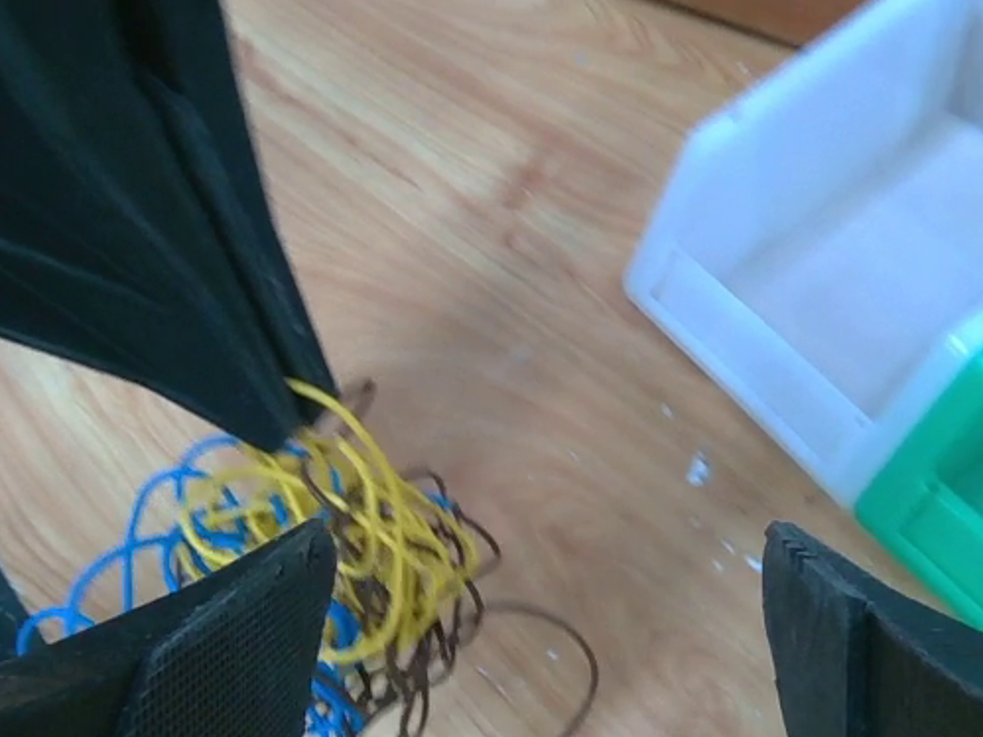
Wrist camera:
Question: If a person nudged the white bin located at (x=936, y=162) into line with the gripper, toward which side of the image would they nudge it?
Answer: left

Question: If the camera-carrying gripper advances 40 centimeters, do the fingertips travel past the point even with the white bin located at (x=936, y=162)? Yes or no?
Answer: yes

